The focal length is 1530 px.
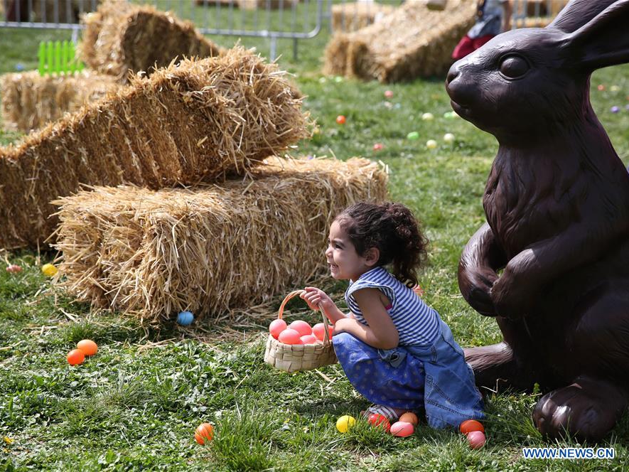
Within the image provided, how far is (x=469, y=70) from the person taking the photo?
6.04 meters

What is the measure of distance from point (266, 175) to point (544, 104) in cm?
442

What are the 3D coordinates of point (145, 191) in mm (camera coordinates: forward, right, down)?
(9469, -1045, -275)

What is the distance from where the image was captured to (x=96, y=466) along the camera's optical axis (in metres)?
5.87

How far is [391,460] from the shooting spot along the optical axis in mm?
5980

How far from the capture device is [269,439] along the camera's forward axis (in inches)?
248

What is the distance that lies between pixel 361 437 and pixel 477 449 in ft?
1.62

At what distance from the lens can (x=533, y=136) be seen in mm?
5957

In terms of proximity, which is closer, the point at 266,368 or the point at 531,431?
the point at 531,431

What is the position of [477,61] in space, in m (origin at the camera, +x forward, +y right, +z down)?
(6.04, 0.64, -0.69)

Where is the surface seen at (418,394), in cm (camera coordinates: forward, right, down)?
(660, 45, 68)

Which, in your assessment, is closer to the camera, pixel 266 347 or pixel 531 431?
pixel 531 431

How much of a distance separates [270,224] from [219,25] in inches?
980

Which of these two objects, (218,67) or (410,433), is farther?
(218,67)

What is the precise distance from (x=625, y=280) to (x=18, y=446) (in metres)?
2.52

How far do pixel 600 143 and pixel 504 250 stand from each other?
2.13ft

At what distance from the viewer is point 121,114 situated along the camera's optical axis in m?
9.84

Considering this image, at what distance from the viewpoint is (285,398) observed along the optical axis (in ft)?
23.4

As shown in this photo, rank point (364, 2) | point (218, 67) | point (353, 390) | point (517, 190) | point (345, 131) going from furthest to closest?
point (364, 2) > point (345, 131) > point (218, 67) > point (353, 390) > point (517, 190)

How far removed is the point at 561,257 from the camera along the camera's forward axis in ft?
19.0

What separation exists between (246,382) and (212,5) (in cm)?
3526

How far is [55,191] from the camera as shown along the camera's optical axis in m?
10.5

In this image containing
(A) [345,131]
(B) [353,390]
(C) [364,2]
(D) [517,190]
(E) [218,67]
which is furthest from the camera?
(C) [364,2]
